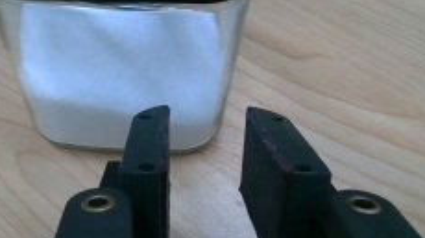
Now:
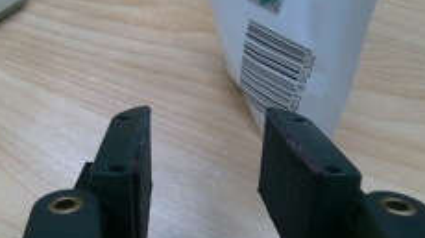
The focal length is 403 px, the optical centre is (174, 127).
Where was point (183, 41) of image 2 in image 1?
out of view
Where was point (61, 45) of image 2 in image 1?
hidden
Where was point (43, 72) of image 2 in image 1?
hidden
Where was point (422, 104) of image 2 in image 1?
out of view
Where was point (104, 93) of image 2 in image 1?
out of view
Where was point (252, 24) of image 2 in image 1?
out of view
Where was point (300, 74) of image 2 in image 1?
out of view
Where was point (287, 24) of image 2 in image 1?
out of view
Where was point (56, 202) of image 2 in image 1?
on the gripper
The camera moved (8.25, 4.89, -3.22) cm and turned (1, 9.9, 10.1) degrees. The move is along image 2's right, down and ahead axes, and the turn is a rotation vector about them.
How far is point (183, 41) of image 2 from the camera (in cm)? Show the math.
In image 1: out of view, so can't triangulate
Depth ≈ 19.4 cm
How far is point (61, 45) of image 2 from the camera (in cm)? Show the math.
In image 1: hidden, so can't triangulate
Depth ≈ 18.7 cm
